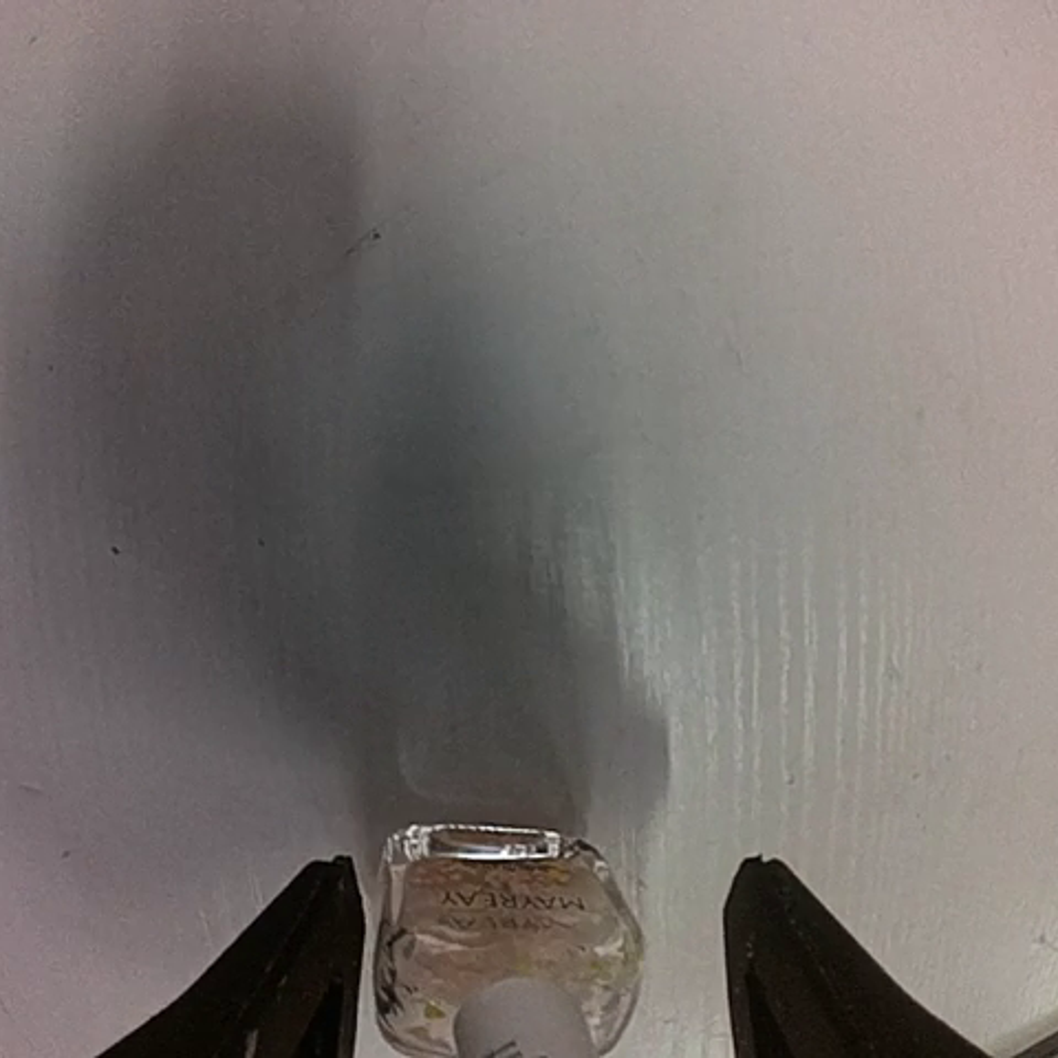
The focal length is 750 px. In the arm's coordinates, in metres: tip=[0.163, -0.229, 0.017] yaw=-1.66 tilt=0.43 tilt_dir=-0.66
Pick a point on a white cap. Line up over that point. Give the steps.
White cap: at (521, 1015)
Spot straight below the gripper: (556, 895)
Gap right in the picture ≈ -0.008 m
Gap up in the picture ≈ -0.007 m
Picture right, in the arm's axes = (cos(yaw), sin(yaw)) = (cos(-1.66), sin(-1.66)) = (-0.089, -0.996)
Picture up, in the arm's axes = (-sin(yaw), cos(yaw)) = (0.996, -0.089)
Move = gap right * picture right + gap up * picture up = -0.008 * (-0.089, -0.996) + (-0.007) * (0.996, -0.089) = (-0.006, 0.009) m
Goal = tip + move = (0.163, -0.229) + (-0.006, 0.009) = (0.157, -0.220) m
Length of the move = sqrt((-0.006)^2 + 0.009^2) = 0.011 m
Lined up already (within 0.02 m)? 0.011 < 0.02, so yes
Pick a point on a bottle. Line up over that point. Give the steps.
Bottle: at (508, 935)
Spot straight below the gripper: (556, 895)
Gap right in the picture ≈ -0.008 m
Gap up in the picture ≈ -0.002 m
Picture right, in the arm's axes = (cos(yaw), sin(yaw)) = (cos(-1.66), sin(-1.66)) = (-0.089, -0.996)
Picture up, in the arm's axes = (-sin(yaw), cos(yaw)) = (0.996, -0.089)
Move = gap right * picture right + gap up * picture up = -0.008 * (-0.089, -0.996) + (-0.002) * (0.996, -0.089) = (-0.001, 0.008) m
Goal = tip + move = (0.163, -0.229) + (-0.001, 0.008) = (0.162, -0.221) m
Length of the move = sqrt((-0.001)^2 + 0.008^2) = 0.008 m
Lined up already (within 0.02 m)? 0.008 < 0.02, so yes
